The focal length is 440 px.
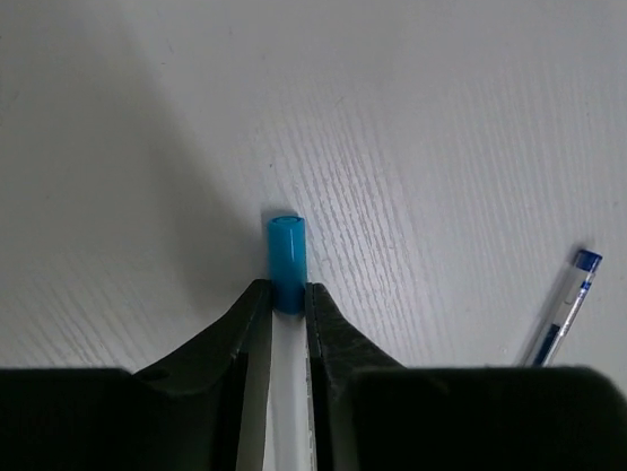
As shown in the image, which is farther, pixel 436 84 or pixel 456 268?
pixel 456 268

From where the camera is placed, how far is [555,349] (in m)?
0.193

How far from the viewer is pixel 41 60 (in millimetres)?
113

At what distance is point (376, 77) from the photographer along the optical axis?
139mm

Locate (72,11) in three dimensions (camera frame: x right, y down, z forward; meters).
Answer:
(-0.062, -0.057, 0.112)

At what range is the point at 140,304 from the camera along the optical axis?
0.139m

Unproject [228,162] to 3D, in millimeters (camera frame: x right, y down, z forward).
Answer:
(-26, -22, 134)

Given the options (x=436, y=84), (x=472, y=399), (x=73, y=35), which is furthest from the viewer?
(x=436, y=84)

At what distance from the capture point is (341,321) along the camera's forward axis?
0.346 ft

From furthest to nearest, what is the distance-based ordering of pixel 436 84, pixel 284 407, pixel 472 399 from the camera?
pixel 284 407 → pixel 436 84 → pixel 472 399

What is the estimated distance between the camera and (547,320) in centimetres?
19.1

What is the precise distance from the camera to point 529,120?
15.9cm

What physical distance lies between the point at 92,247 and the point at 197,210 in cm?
3.3

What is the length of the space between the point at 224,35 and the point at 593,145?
14.2cm

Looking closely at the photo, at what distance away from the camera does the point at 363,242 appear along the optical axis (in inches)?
6.10

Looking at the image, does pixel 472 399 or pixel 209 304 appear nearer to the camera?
pixel 472 399

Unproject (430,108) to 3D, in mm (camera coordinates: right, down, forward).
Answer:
(39, -42, 147)

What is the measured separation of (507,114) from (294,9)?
8.2 centimetres

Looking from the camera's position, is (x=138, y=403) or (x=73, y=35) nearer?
(x=138, y=403)

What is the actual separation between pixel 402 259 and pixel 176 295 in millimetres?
80

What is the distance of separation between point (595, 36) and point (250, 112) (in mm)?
125

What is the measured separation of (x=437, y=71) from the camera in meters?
0.144

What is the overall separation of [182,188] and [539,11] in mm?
130
